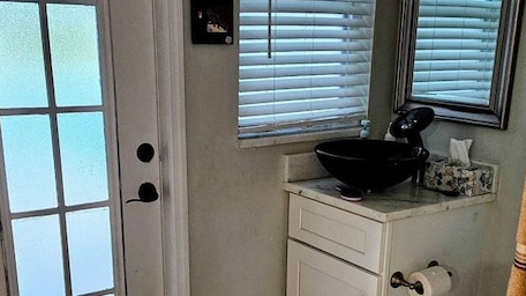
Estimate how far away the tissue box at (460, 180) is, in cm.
255.5
